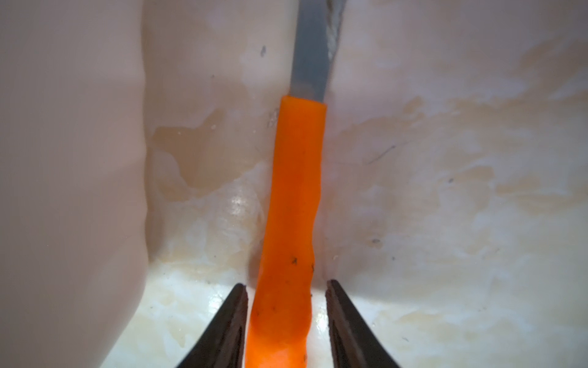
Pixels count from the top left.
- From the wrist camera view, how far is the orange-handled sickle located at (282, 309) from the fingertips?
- Looks like 12 mm.
